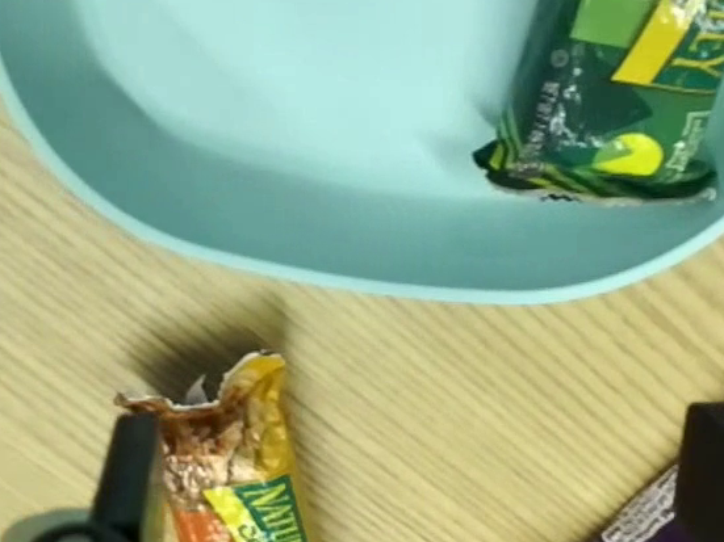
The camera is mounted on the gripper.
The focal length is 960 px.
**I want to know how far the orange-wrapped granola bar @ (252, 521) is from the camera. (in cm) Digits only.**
26.6

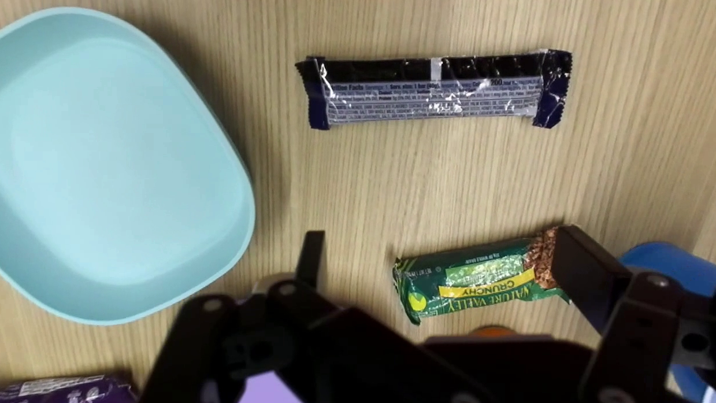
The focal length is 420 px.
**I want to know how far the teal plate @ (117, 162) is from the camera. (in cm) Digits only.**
28.9

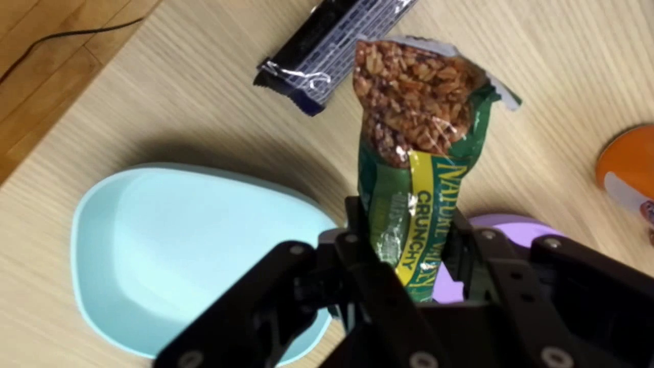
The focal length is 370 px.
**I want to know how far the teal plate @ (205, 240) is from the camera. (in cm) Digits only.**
28.5

